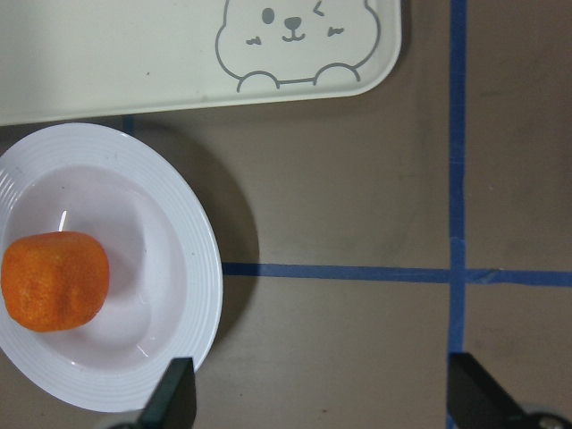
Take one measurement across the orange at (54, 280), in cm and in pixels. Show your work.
Actual span ≈ 7.0 cm
Endpoints: (54, 232), (54, 330)
Apparent span = 330 - 232 = 98 px
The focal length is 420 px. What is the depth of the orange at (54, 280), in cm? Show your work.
Depth = focal length * actual span / apparent span = 420 * 7.0 / 98 = 30.0 cm
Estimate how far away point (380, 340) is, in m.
0.302
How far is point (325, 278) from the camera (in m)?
0.305
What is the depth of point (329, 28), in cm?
27.9
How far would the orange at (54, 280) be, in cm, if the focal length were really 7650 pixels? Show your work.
Depth = focal length * actual span / apparent span = 7650 * 7.0 / 98 = 546.4 cm
